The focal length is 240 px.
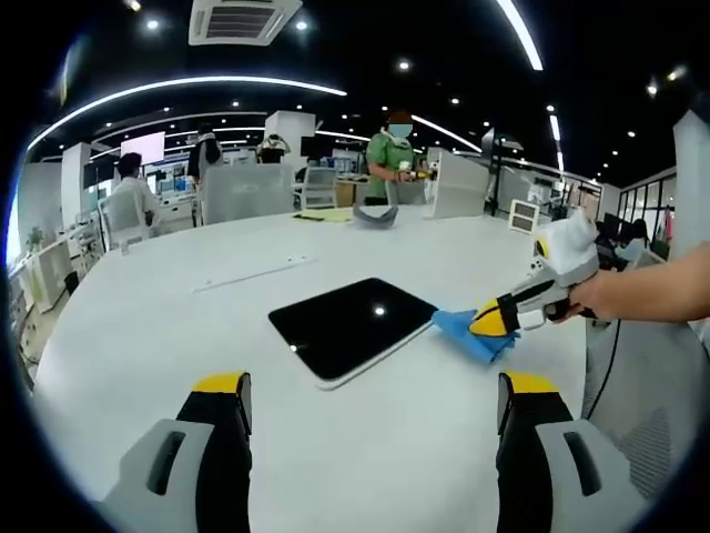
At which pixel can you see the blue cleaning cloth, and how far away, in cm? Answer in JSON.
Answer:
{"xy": [466, 332], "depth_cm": 27.3}

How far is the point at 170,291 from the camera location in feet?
1.12

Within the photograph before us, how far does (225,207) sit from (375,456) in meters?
1.12

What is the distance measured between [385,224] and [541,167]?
18.055ft

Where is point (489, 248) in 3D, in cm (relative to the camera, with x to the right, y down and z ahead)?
(44.6, -8.6, 78.3)

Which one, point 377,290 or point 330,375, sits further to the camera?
point 377,290

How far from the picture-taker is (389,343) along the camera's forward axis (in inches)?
11.48

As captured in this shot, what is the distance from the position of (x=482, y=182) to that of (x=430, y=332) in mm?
1490

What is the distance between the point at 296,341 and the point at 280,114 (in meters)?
6.10

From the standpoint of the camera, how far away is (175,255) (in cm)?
50.0

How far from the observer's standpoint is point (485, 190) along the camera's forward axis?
1.50 meters

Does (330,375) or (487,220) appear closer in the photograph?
(330,375)

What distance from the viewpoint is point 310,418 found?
0.609 feet

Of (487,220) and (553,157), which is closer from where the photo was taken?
(487,220)

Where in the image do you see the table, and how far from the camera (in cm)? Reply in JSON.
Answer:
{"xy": [366, 247], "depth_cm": 66.0}

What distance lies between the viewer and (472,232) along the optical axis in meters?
1.00

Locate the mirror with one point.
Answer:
(353, 324)

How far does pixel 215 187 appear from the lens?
871 millimetres

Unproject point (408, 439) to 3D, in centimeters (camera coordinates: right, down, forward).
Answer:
(3.6, 15.1, 17.1)

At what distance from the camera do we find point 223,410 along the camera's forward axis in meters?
0.07
